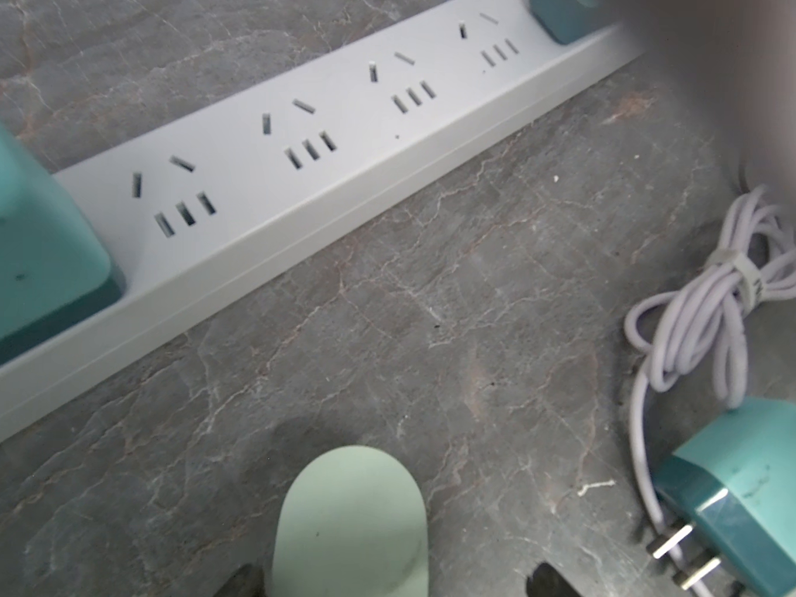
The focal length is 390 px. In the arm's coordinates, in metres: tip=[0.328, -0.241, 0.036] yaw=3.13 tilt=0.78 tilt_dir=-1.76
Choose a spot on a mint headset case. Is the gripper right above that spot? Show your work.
Mint headset case: pixel (348, 565)
Going straight down, the gripper lands at: (391, 572)
Gap right in the picture ≈ -0.011 m
Gap up in the picture ≈ 0.002 m
Picture right, in the arm's axes = (cos(yaw), sin(yaw)) = (cos(3.13), sin(3.13)) = (-1.000, 0.012)
Picture up, in the arm's axes = (-sin(yaw), cos(yaw)) = (-0.012, -1.000)
Move = gap right × picture right + gap up × picture up = -0.011 × (-1.000, 0.012) + 0.002 × (-0.012, -1.000) = (0.011, -0.002) m
Target = tip + move = (0.328, -0.241) + (0.011, -0.002) = (0.339, -0.243) m
Length of the move = √(0.011² + (-0.002)²) = 0.011 m
Lined up (within 0.02 m)? 0.011 < 0.02, so yes
